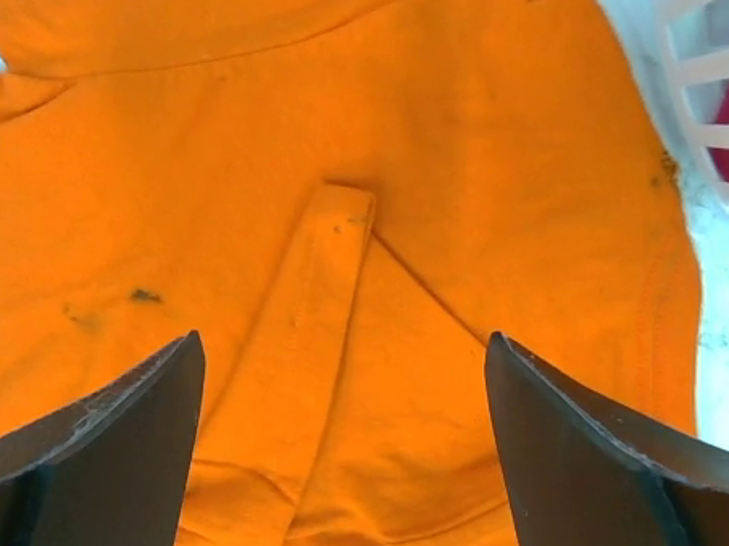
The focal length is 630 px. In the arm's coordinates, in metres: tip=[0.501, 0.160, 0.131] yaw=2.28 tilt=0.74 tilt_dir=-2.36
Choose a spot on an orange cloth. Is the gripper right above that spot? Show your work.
Orange cloth: at (323, 126)
Spot straight below the gripper: (363, 283)
Offset right in the picture ≈ -0.015 m
Offset up in the picture ≈ 0.063 m
Picture right, in the arm's axes = (cos(yaw), sin(yaw)) = (cos(2.28), sin(2.28)) = (-0.651, 0.759)
Picture up, in the arm's axes = (-sin(yaw), cos(yaw)) = (-0.759, -0.651)
Move = offset right × picture right + offset up × picture up = -0.015 × (-0.651, 0.759) + 0.063 × (-0.759, -0.651) = (-0.038, -0.052) m
New position = tip + move = (0.501, 0.160) + (-0.038, -0.052) = (0.463, 0.108) m
Length of the move = √((-0.038)² + (-0.052)²) = 0.064 m
Lined up (within 0.02 m)? 0.064 ≥ 0.02, so no
